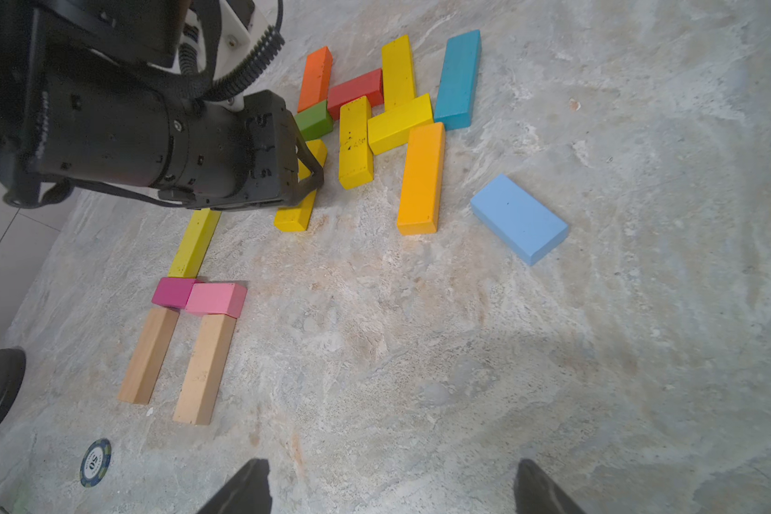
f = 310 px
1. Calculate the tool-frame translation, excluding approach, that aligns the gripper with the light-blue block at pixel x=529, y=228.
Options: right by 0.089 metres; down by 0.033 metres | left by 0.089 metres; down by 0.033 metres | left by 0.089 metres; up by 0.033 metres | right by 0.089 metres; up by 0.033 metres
right by 0.089 metres; up by 0.033 metres
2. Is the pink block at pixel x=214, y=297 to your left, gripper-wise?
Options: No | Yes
Yes
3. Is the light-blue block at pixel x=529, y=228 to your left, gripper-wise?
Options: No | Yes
No
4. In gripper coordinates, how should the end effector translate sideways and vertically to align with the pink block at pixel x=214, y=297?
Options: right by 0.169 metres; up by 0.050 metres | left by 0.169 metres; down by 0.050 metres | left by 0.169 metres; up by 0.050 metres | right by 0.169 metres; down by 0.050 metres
left by 0.169 metres; down by 0.050 metres
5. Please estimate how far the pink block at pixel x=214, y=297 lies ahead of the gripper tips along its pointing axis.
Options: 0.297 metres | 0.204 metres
0.204 metres
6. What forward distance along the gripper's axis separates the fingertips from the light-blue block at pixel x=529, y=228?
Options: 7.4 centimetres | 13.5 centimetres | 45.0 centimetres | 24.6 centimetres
13.5 centimetres
